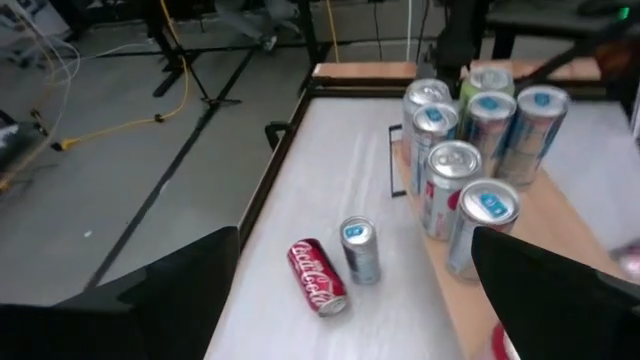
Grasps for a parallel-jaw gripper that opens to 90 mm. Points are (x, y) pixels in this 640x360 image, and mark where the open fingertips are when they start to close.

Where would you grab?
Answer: [[335, 246], [383, 238]]

